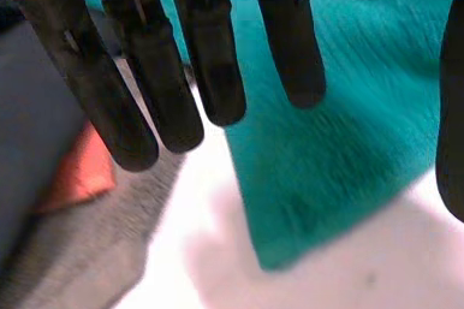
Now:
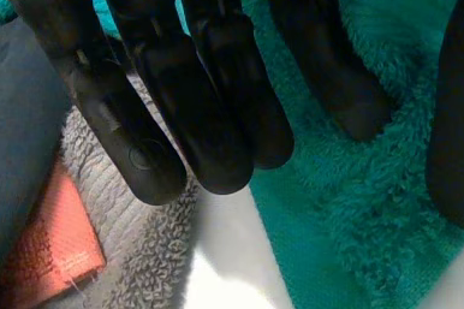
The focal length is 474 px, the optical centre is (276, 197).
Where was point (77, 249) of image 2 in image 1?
[97, 173]
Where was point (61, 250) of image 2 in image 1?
[87, 172]
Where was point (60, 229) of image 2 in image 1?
[89, 159]
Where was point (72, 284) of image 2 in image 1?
[92, 194]
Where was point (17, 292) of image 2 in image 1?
[55, 195]
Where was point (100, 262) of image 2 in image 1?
[112, 184]
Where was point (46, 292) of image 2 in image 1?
[74, 196]
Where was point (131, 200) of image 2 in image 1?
hidden
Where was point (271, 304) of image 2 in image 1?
[214, 217]
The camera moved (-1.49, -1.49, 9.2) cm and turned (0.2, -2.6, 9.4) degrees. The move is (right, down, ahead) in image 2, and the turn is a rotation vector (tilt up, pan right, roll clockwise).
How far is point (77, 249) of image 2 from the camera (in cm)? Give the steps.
In image 1: (97, 173)
Lens distortion: small
Without the rotation = (97, 173) rotated by (-0.2, 2.6, -9.4) degrees = (120, 202)
Shift in y = 202 − 249 = -47 px
Pixels from centre = 202 − 197 = 5 px
Depth = (focal length × move down − pixels from centre × move ahead) / shift = (474 × (-1.49) − 5 × 9.2) / (-47) = (-706.26 − 46) / (-47) = -752.26 / (-47) = 16.0 cm
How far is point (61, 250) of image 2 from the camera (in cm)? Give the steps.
In image 1: (87, 172)
Lens distortion: small
Without the rotation = (87, 172) rotated by (-0.2, 2.6, -9.4) degrees = (110, 203)
Shift in x = 110 − 61 = 49 px
Pixels from centre = 110 − 276 = -166 px
Depth = (focal length × move right − pixels from centre × move ahead) / shift = (474 × (-1.49) − (-166) × 9.2) / 49 = (-706.26 − (-1527.2)) / 49 = 820.94 / 49 = 16.8 cm
